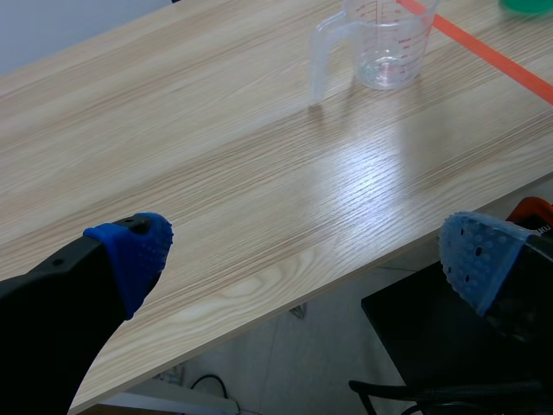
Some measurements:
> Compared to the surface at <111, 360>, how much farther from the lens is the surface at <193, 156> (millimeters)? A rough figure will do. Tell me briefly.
by 111 mm
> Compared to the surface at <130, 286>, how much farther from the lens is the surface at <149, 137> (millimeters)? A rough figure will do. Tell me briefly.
by 326 mm
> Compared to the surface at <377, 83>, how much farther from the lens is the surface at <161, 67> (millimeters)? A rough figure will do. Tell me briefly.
by 122 mm
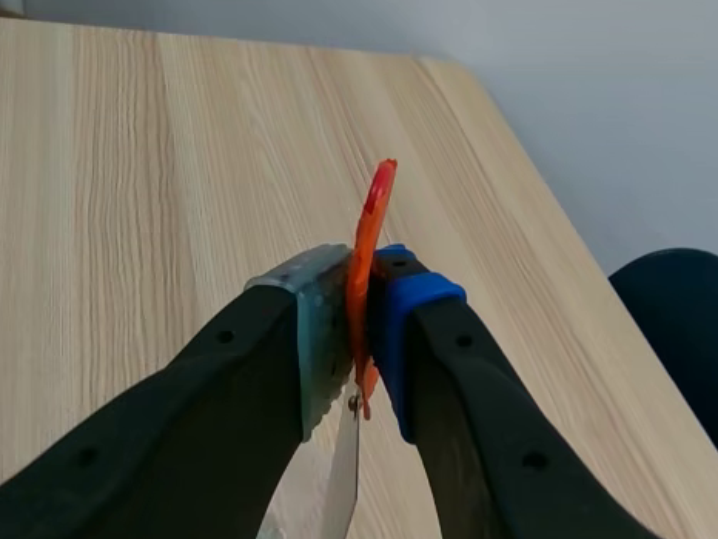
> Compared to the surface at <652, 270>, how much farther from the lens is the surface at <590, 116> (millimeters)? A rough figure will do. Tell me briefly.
by 202 mm
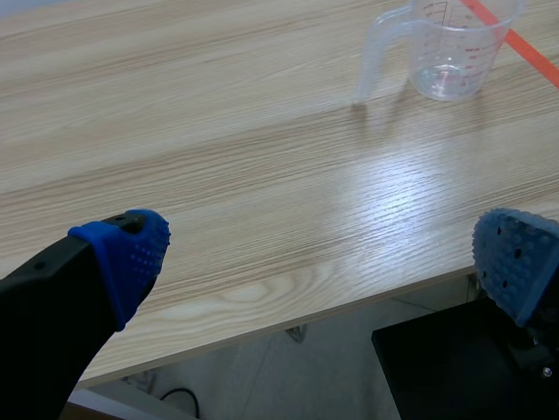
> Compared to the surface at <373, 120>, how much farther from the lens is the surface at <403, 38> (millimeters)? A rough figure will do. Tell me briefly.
by 71 mm
